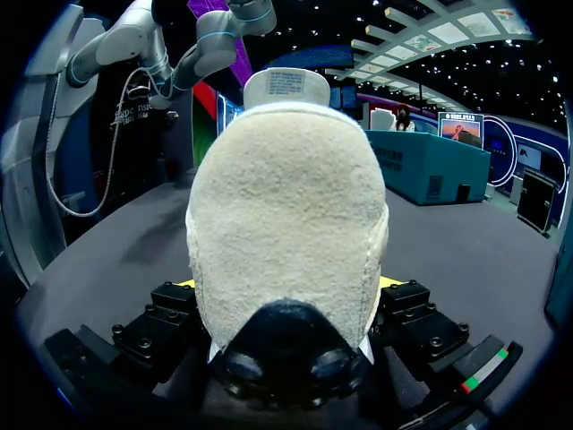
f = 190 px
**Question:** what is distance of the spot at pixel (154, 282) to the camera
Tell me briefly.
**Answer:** The spot at pixel (154, 282) lies at roughly 13.1 centimetres from the camera.

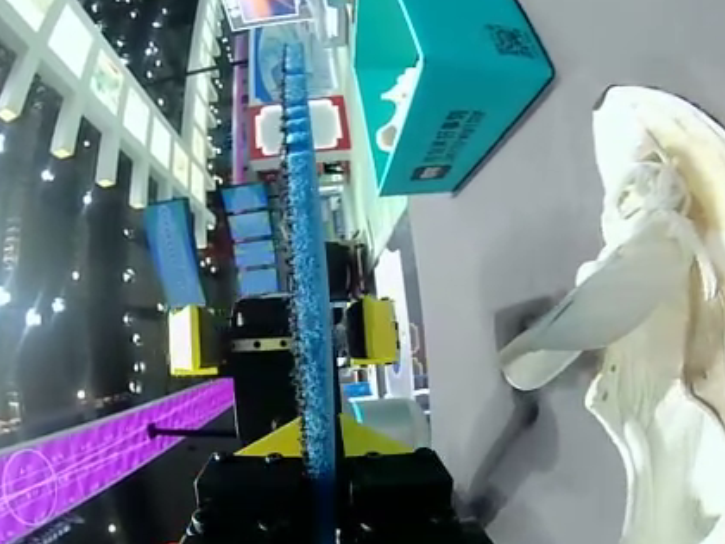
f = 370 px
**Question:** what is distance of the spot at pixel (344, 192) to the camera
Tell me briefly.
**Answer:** The spot at pixel (344, 192) lies at roughly 832.4 centimetres from the camera.

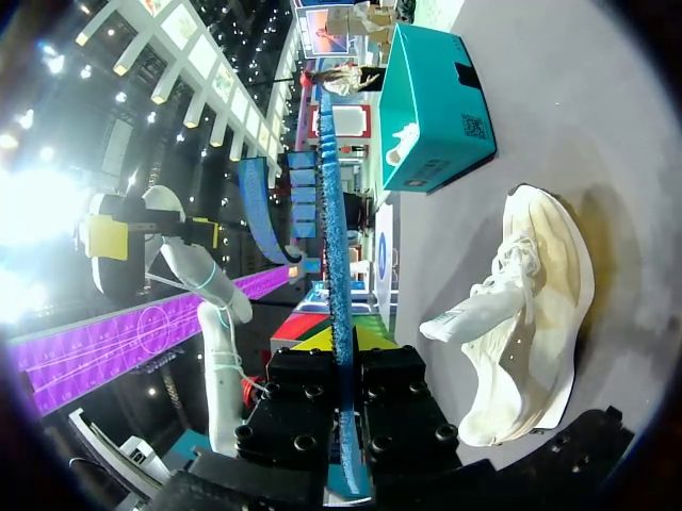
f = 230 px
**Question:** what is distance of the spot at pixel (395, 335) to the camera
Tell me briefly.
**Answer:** The spot at pixel (395, 335) lies at roughly 99.3 centimetres from the camera.

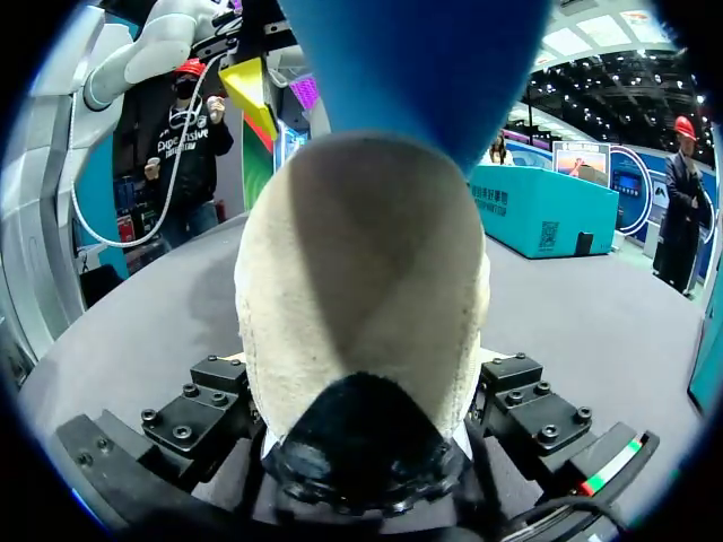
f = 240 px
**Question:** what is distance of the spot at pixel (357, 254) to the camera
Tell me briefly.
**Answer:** The spot at pixel (357, 254) lies at roughly 6.0 centimetres from the camera.

